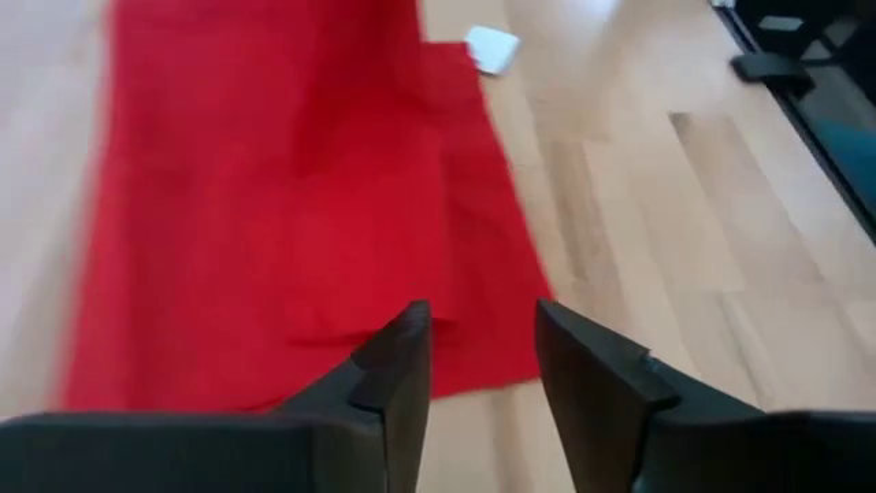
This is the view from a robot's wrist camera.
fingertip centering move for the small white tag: right by 0.9 inches, up by 3.2 inches
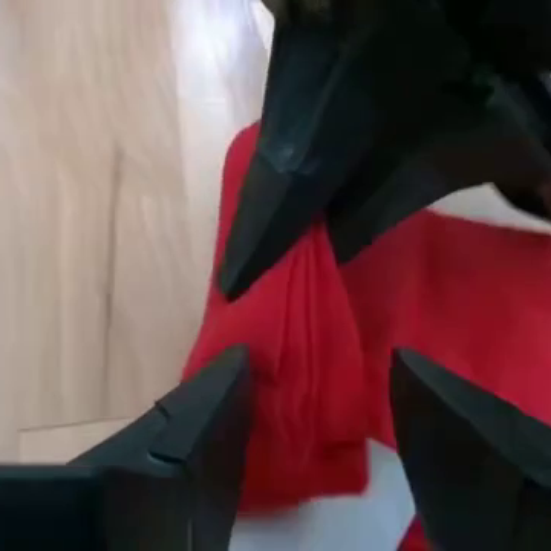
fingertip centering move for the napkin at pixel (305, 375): left by 0.1 inches, down by 0.2 inches
